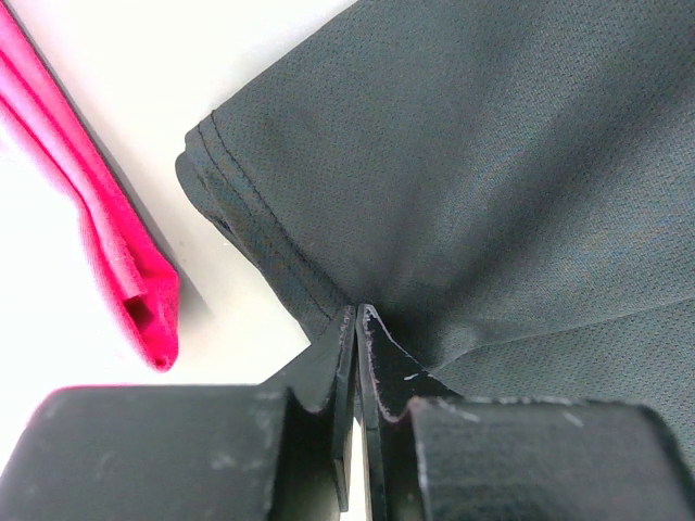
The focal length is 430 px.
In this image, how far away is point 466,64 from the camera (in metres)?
0.111

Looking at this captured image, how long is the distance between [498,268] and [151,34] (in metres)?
0.137

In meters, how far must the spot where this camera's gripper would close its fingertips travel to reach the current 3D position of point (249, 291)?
0.047

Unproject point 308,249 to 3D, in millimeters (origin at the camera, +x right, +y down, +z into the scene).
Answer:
(-15, -4, 146)

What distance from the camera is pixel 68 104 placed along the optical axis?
166 millimetres

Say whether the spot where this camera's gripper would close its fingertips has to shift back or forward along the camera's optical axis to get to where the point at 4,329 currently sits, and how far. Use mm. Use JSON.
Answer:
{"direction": "forward", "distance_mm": 83}

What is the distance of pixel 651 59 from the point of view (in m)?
0.095

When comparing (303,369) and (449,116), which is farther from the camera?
(449,116)

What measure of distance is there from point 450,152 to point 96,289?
0.130 meters

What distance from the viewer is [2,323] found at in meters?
0.228

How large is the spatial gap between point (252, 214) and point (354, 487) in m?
0.126

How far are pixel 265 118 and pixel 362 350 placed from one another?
0.077 meters

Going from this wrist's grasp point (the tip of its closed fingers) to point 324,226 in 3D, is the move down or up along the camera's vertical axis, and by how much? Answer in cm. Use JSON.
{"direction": "up", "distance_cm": 3.1}

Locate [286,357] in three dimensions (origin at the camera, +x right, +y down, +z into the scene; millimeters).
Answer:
(-28, 40, 175)

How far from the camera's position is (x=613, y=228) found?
0.109 meters

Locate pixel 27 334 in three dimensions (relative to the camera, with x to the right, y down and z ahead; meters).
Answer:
(-0.178, 0.040, 0.230)

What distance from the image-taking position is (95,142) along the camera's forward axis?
6.67 inches

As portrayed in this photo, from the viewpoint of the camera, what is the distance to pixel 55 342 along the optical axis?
0.227 meters

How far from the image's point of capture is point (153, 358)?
0.503 ft

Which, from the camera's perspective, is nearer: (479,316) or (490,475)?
(490,475)

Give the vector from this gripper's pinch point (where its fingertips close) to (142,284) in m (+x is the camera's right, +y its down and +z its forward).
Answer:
(-0.080, -0.010, 0.010)

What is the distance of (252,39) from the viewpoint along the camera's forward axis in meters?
0.129

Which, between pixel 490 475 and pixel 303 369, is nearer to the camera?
pixel 490 475

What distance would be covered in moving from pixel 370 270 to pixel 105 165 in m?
0.118

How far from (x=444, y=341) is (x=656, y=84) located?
0.293ft

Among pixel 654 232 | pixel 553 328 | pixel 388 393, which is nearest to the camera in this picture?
pixel 388 393

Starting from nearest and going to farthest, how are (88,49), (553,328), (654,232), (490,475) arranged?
(490,475), (654,232), (553,328), (88,49)
